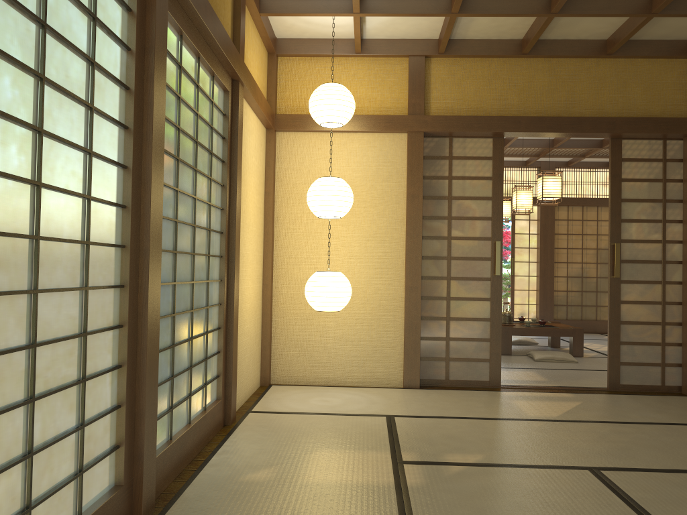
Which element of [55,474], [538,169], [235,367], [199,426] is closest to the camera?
[55,474]

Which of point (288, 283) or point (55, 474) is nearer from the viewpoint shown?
point (55, 474)

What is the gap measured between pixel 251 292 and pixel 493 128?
249 centimetres

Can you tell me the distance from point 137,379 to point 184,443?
78cm

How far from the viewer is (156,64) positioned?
2373 mm

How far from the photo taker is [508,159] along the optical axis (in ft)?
34.0

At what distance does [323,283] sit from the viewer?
439 centimetres

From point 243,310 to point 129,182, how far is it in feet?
7.29

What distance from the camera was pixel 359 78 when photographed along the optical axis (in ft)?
17.3

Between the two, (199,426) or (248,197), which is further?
(248,197)

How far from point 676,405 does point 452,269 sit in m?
2.04

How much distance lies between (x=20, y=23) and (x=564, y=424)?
3.77m

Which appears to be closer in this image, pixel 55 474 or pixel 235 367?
pixel 55 474

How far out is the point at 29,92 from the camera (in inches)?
63.6

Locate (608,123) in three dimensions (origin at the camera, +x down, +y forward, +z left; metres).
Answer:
(-1.15, 5.10, -2.27)

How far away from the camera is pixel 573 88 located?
5.19m

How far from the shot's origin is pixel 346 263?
17.1ft

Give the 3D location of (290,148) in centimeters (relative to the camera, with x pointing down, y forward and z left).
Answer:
(-97, 527, 47)

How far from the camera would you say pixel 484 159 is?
5.32 meters

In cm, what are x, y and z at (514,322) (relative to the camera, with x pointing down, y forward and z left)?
(88, 808, -232)

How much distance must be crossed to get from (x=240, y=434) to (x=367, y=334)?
74.0 inches

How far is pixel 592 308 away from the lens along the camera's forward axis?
10.4 meters

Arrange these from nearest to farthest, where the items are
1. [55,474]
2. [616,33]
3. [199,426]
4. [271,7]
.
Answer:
[55,474] < [199,426] < [271,7] < [616,33]
